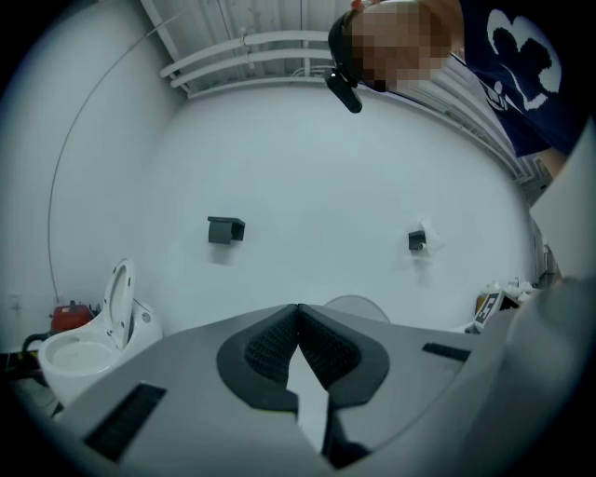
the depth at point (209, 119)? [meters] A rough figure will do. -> 1.02 m.
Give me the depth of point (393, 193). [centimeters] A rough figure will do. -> It's about 84 cm away.
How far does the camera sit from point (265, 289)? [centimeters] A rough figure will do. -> Maybe 74 cm.
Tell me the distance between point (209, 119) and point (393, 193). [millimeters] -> They're about 1787 mm apart.
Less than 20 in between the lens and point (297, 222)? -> Nope.
